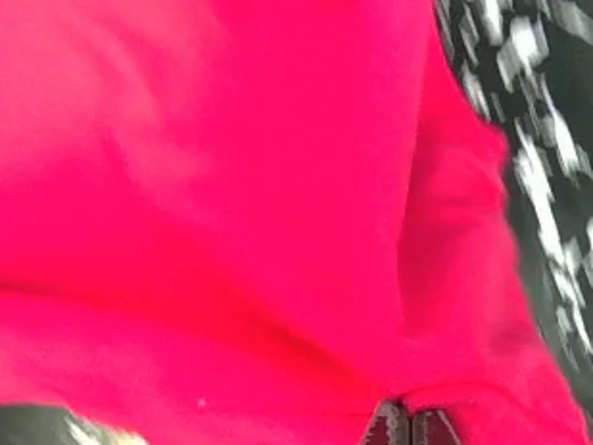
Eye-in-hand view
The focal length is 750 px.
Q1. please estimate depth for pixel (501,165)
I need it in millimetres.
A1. approximately 279 mm

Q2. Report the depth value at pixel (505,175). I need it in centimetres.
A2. approximately 27.9 cm

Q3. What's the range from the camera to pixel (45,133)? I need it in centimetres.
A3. approximately 28.4 cm

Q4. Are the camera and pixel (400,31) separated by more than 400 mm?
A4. no

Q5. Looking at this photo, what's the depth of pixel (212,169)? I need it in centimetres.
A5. approximately 27.0 cm

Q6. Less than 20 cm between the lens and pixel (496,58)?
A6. no

